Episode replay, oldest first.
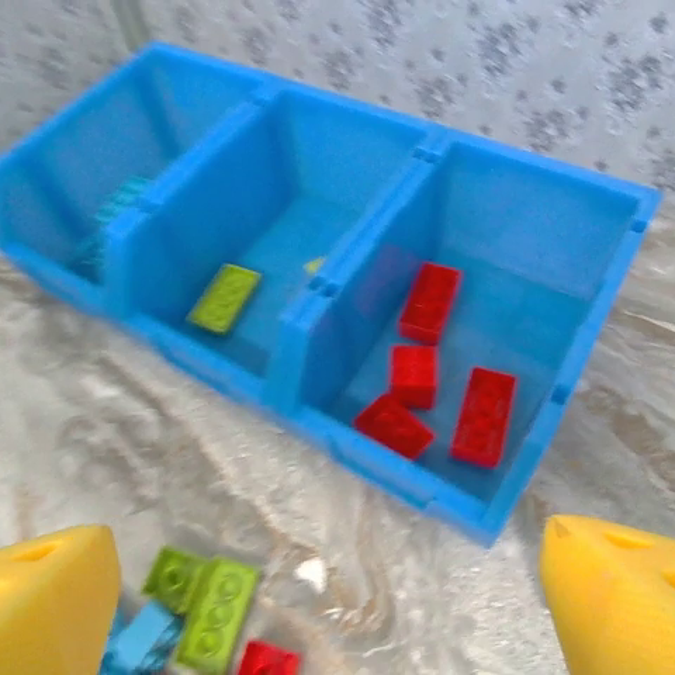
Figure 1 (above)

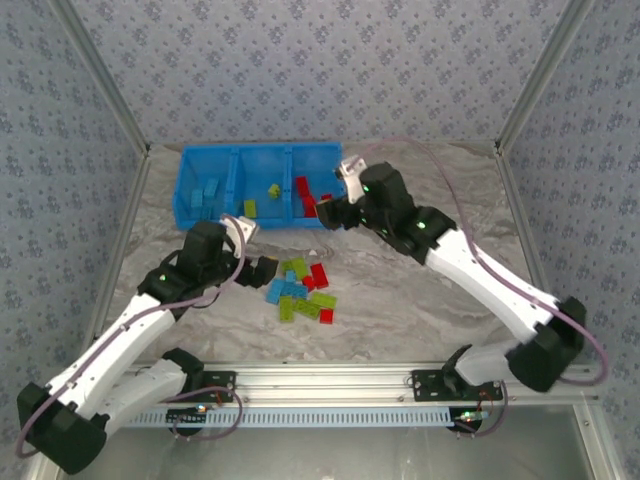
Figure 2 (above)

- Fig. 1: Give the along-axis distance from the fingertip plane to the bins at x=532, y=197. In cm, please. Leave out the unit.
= 33.2
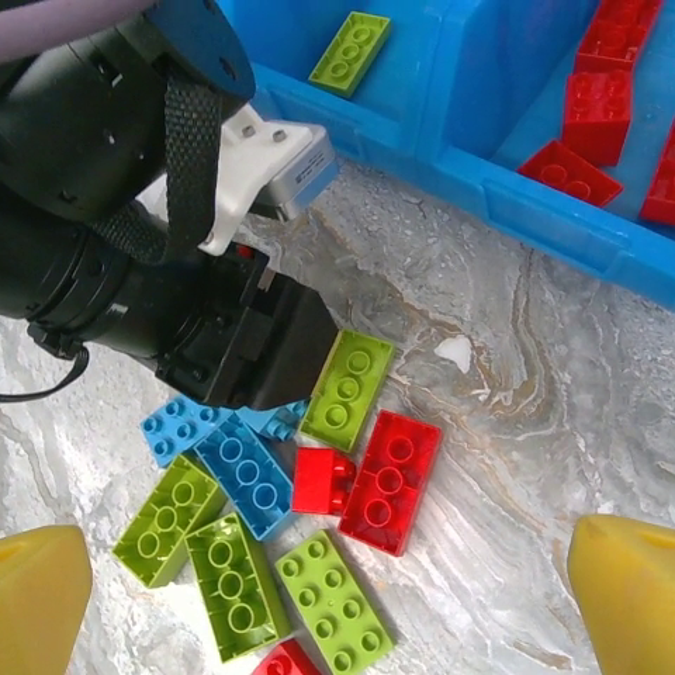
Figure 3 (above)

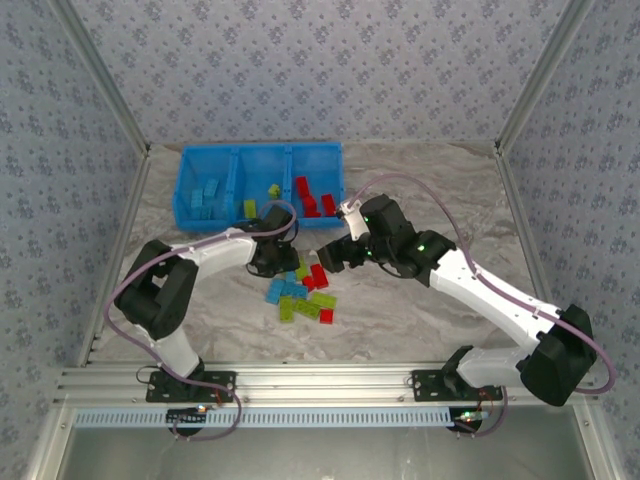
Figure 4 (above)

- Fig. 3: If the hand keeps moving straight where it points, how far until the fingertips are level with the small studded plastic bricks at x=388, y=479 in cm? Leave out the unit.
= 14.7
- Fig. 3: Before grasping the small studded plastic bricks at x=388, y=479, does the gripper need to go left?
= nope
